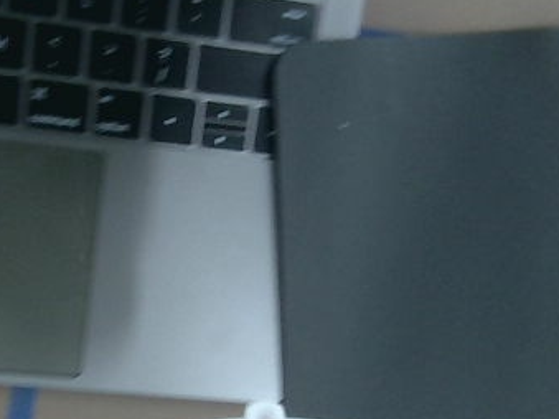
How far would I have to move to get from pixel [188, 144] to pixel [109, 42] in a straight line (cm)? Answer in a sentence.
I get 4.5 cm.
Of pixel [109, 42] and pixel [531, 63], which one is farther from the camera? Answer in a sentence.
Pixel [531, 63] is further.
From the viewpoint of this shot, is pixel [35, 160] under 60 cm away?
yes
